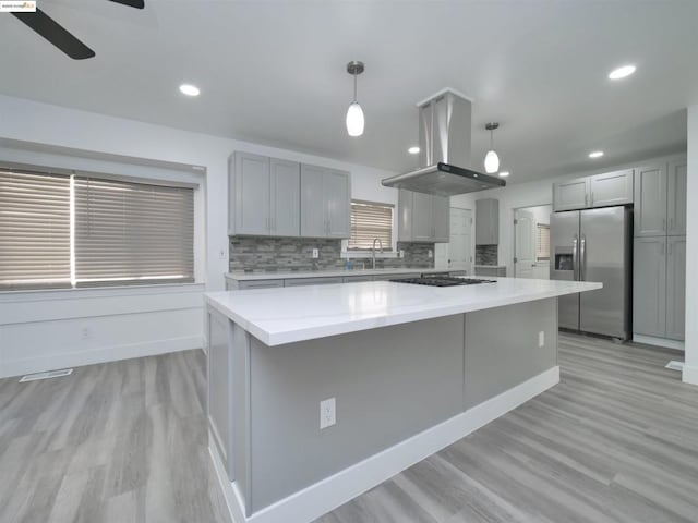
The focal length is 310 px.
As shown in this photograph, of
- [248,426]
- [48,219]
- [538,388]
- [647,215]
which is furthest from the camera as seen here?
[647,215]

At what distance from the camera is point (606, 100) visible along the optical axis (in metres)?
2.74

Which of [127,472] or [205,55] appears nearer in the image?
[127,472]

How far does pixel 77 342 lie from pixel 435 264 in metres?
5.11

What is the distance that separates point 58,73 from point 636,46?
4.03 m

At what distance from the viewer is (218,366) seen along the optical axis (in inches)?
63.9

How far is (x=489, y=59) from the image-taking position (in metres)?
2.17

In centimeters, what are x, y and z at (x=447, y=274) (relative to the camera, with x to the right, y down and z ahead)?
(156, 20, 497)

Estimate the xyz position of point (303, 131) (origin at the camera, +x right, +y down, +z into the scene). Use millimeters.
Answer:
(-498, -1435, 3459)

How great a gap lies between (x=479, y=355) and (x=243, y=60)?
2.61 metres

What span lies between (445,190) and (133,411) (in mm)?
3113

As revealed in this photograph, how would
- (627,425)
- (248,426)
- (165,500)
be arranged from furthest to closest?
(627,425), (165,500), (248,426)

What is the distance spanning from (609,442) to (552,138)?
126 inches

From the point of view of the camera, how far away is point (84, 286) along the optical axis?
3264 mm

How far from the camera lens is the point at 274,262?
4.10m

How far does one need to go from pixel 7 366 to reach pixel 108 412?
156 centimetres

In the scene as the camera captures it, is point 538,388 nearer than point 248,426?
No

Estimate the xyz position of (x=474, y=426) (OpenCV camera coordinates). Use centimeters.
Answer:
(83, 109, 206)

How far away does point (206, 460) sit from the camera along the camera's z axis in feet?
5.73

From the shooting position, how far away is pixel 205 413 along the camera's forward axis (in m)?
2.26

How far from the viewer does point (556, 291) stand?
2033mm

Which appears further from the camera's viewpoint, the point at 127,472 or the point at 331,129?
the point at 331,129

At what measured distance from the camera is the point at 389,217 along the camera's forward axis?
17.4ft
